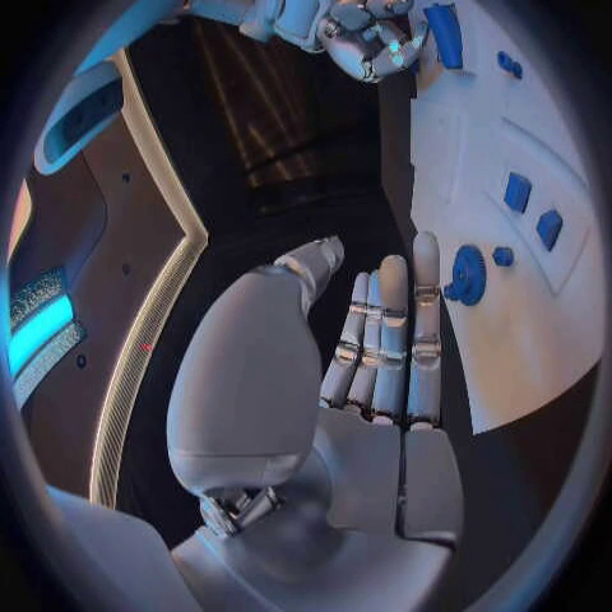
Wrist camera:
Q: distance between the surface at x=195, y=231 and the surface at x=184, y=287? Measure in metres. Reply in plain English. The actual distance between the surface at x=195, y=231 and the surface at x=184, y=287 is close to 0.472m.
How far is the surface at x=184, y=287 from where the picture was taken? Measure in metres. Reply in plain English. Looking through the camera, the surface at x=184, y=287 is about 1.170m away.
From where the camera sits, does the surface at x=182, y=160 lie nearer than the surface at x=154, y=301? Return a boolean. False
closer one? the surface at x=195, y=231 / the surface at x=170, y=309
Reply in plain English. Of the surface at x=195, y=231 and the surface at x=170, y=309, the lower depth value goes to the surface at x=170, y=309.
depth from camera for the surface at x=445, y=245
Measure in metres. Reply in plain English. The surface at x=445, y=245 has a depth from the camera of 0.216m.
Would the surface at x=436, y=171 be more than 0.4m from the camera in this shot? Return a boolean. False
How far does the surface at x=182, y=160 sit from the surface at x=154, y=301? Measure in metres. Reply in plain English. The surface at x=182, y=160 lies at a distance from the surface at x=154, y=301 of about 1.193m.
